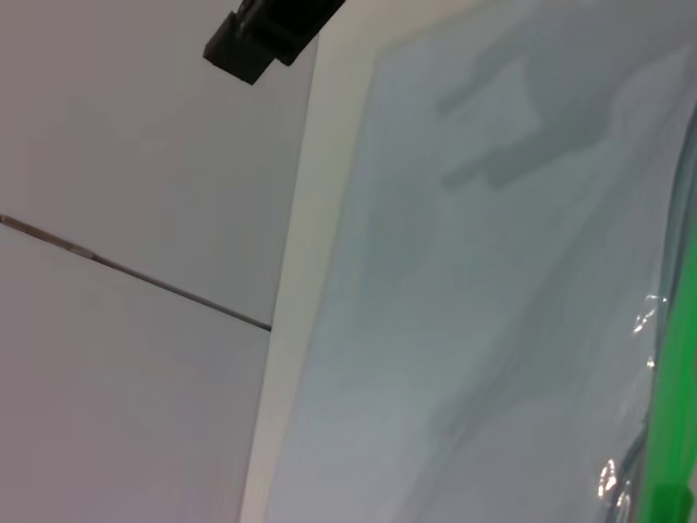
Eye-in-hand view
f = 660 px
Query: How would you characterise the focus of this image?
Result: Somewhat soft and slightly blurred.
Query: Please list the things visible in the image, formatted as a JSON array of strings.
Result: ["black gripper part", "pale panels with a dark seam", "cream-coloured strip", "translucent plastic sheet or bag", "bright green strip"]
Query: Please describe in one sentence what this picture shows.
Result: The picture shows a close view of a clear plastic sheet or bag with a bright green edge lying on a pale surface, with part of a black gripper at the top and a shadow cast on the plastic.
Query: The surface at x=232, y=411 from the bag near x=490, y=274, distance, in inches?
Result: 7.0 inches
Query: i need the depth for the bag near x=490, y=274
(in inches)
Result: 12.9 inches
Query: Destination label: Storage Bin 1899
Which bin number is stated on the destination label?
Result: The destination label states bin number 1899.
